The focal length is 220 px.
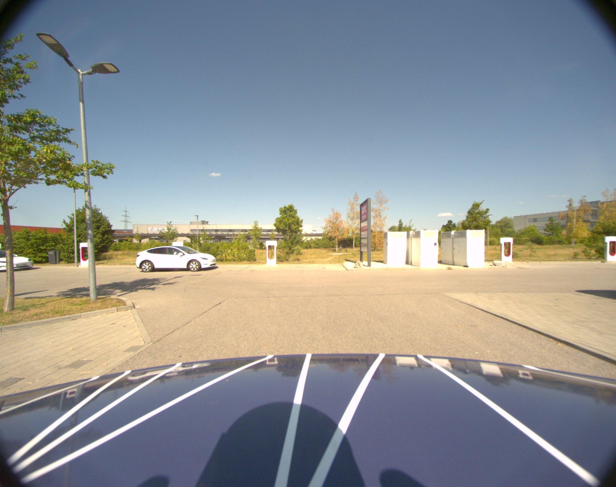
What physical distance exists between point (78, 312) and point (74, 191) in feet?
9.46

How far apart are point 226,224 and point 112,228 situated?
2259 inches

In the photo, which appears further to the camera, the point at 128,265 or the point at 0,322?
the point at 128,265

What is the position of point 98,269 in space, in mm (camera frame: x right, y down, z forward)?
(-15211, 1702, 15630)

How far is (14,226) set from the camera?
3092 inches

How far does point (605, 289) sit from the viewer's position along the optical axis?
23.2 ft

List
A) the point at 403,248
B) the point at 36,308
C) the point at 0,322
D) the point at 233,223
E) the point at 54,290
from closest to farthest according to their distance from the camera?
the point at 0,322, the point at 36,308, the point at 54,290, the point at 403,248, the point at 233,223

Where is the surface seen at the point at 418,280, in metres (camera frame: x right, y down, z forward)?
(4.70, 1.49, 9.32)

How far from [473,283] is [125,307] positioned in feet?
38.1

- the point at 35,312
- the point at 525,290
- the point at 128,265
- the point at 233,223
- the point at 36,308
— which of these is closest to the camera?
the point at 35,312

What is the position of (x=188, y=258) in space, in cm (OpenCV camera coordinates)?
(-747, 75, 1337)

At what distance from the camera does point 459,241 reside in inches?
544

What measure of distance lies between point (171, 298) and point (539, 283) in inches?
522

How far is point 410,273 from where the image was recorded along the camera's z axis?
12.1 meters

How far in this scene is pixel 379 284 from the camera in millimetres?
8565

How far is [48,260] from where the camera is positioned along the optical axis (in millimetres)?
19134

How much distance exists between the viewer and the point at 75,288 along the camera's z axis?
347 inches

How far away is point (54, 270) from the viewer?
1534 centimetres

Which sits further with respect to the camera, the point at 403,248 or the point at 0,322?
the point at 403,248

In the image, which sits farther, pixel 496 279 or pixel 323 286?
pixel 496 279

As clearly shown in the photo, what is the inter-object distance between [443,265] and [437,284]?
837cm

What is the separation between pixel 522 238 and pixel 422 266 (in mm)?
46402

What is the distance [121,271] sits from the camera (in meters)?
14.7
